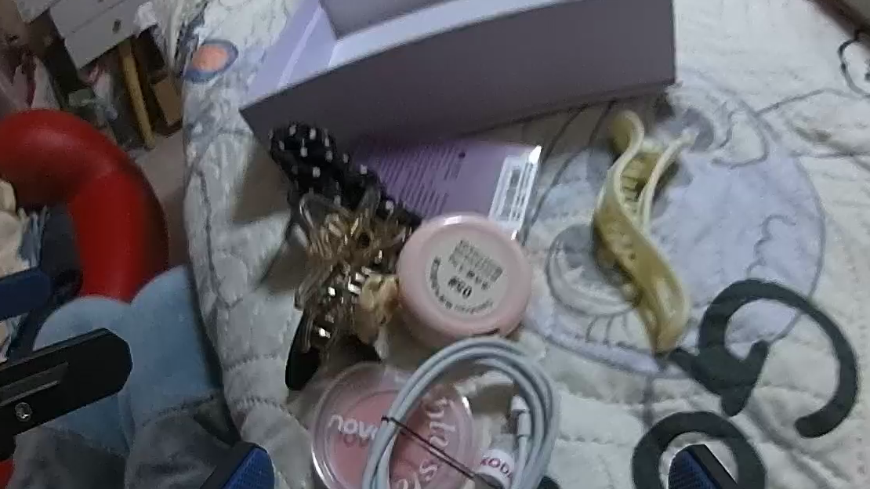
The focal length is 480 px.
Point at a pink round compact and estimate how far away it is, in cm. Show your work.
Location: (464, 284)
Edges: (397, 282), (531, 277)
Size in the image = √((531 - 397)² + (282 - 277)²) = 134 px
True size ≈ 4.7 cm
Depth = focal length × true size / size in the image = 480 × 4.7 / 134 = 16.8 cm
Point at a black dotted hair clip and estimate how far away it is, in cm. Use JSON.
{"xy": [317, 162], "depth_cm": 18.2}
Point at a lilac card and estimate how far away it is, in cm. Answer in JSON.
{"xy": [458, 178], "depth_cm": 20.7}
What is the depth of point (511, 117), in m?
0.230
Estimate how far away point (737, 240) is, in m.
0.182
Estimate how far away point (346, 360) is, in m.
0.176
